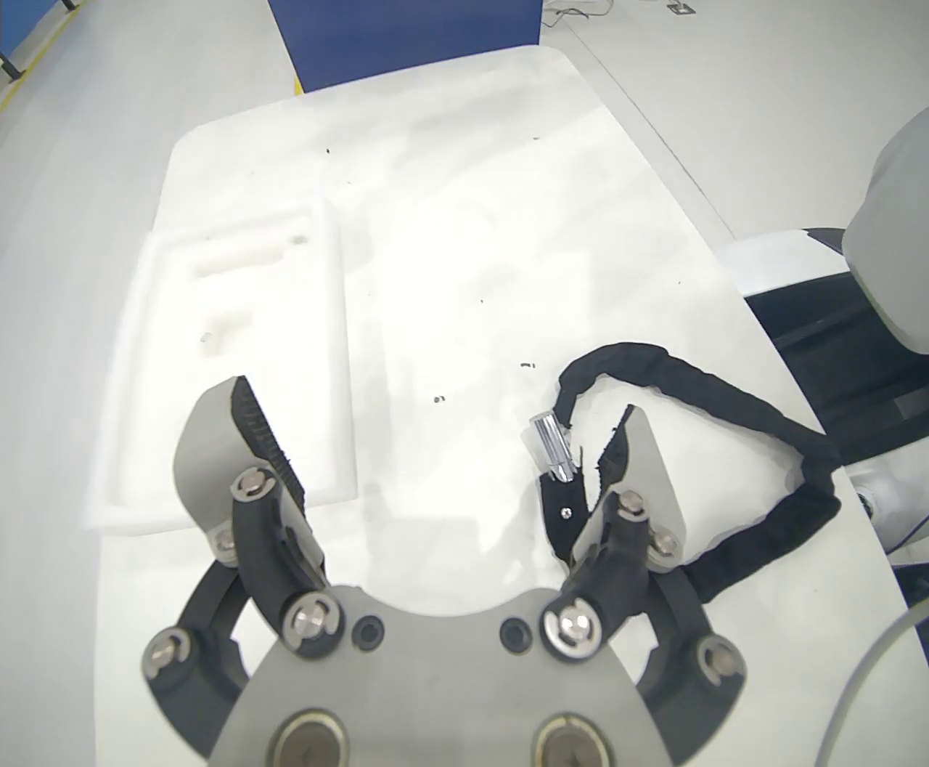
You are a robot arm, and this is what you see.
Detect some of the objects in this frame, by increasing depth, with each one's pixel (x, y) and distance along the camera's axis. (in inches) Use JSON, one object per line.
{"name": "black chain bike lock", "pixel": [799, 515], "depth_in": 8.4}
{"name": "white foam tray", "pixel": [261, 299], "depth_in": 12.5}

